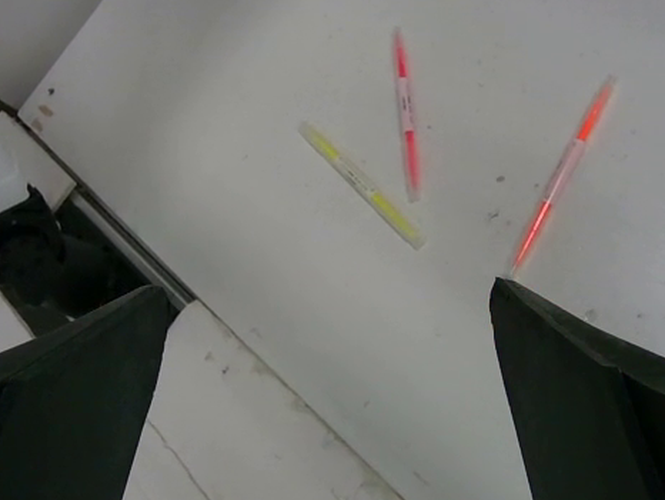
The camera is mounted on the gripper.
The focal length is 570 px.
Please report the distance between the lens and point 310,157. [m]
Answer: Maybe 0.456 m.
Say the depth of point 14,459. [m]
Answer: Somewhere near 0.084 m.
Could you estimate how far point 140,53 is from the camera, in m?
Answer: Roughly 0.589 m.
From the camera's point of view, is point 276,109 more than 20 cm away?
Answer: yes
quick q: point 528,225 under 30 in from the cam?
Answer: yes
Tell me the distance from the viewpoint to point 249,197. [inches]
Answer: Point 249,197 sits about 18.6 in away.
